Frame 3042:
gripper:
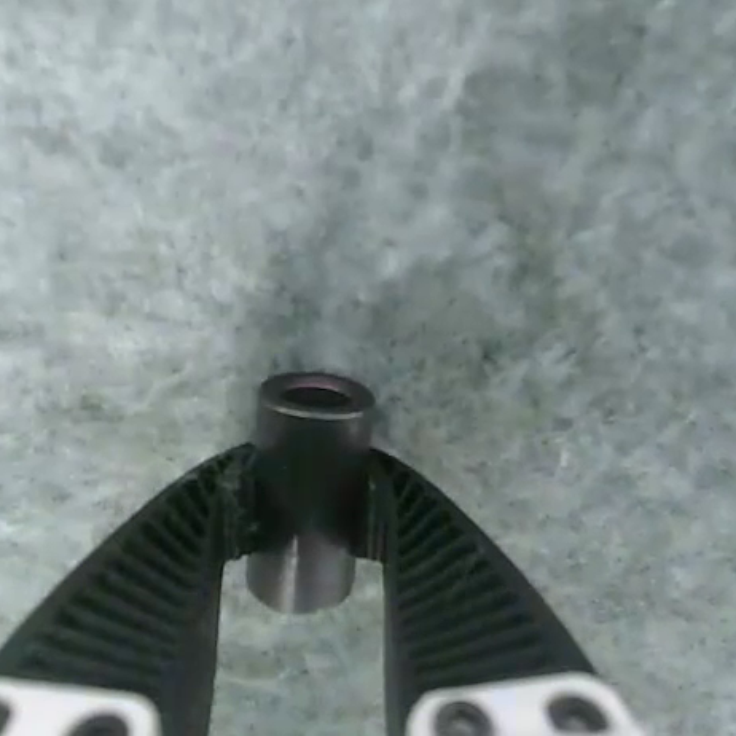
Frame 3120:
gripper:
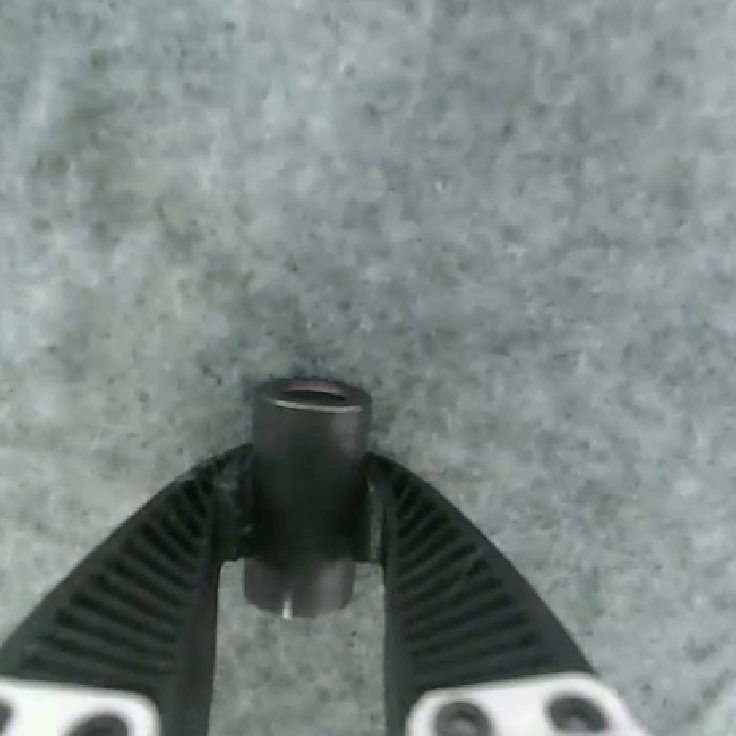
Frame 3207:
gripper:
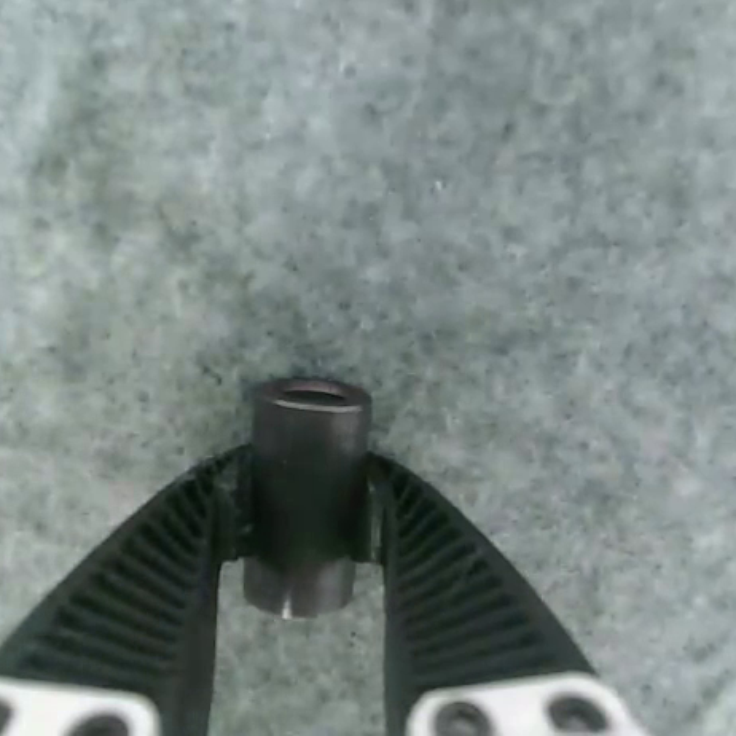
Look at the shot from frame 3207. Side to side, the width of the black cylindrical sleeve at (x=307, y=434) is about 1.8cm.
